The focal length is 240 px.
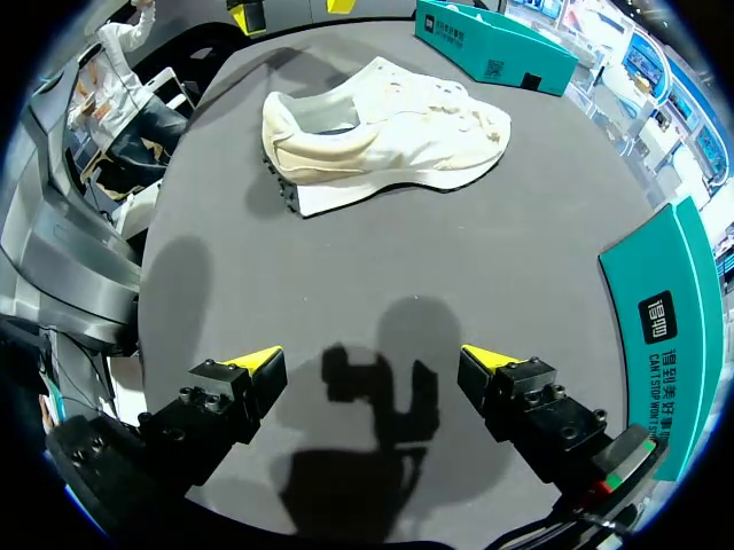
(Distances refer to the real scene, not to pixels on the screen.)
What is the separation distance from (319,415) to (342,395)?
1.11 inches

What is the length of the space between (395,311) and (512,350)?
11.9cm

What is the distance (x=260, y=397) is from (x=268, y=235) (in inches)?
7.58

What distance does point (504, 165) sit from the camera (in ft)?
0.879

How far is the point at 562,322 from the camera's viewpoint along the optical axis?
194 millimetres

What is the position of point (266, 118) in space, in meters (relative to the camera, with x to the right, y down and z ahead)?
(-0.088, -0.122, 0.163)

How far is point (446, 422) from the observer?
0.170 metres

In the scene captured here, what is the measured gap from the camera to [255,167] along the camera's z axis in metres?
0.277

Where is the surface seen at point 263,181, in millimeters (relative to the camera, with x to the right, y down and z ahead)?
(-134, -102, 267)

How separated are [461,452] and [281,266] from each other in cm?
24.5

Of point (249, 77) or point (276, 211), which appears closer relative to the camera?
point (276, 211)

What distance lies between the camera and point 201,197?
266 millimetres

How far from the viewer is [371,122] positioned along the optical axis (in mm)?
175

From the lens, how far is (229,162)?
287mm

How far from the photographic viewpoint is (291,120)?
0.168 metres

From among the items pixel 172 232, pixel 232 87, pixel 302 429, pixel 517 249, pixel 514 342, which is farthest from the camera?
pixel 232 87

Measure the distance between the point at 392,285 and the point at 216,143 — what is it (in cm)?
36.6

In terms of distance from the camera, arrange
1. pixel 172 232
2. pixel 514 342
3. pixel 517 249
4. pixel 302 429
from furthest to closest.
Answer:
pixel 172 232, pixel 517 249, pixel 514 342, pixel 302 429

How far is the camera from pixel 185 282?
0.729 ft

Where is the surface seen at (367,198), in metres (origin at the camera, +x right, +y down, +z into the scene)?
(-0.005, -0.069, 0.251)

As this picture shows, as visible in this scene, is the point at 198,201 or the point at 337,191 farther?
the point at 198,201

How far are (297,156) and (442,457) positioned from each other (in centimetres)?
29.7

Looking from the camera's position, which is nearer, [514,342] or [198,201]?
[514,342]
